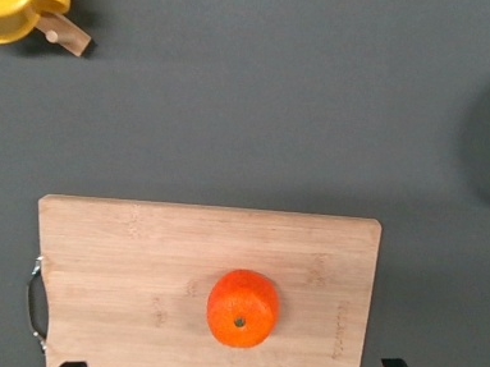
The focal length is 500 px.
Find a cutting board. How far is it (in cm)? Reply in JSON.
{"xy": [131, 269], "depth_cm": 49.3}
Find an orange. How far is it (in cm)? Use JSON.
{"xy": [242, 304], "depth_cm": 44.4}
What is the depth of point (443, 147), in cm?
47.7
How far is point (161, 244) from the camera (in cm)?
48.5
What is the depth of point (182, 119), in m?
0.466
